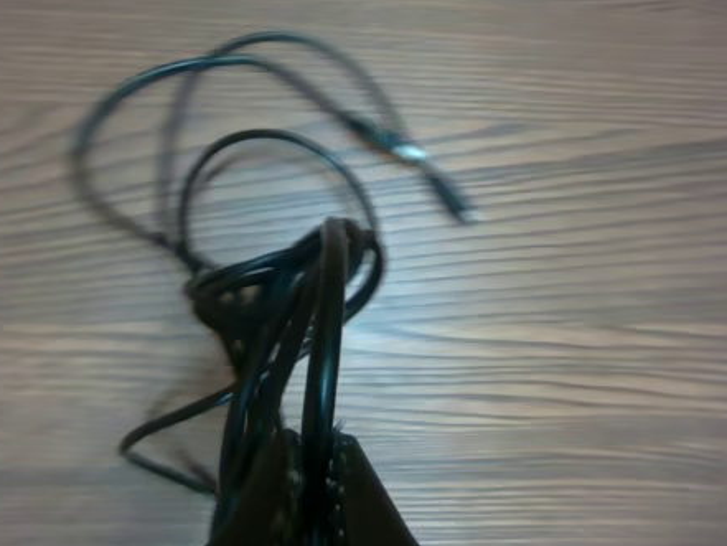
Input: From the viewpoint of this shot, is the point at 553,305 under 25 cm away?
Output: no
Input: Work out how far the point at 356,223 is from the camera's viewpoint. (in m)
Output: It's 0.300 m away.
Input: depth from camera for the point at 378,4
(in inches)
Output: That's 12.6 in.
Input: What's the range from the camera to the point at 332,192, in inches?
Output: The camera is 11.8 in from the point at 332,192.
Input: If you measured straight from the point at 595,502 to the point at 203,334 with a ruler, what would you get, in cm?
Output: Looks like 23.7 cm.
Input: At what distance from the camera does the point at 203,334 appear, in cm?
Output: Approximately 27.9 cm.
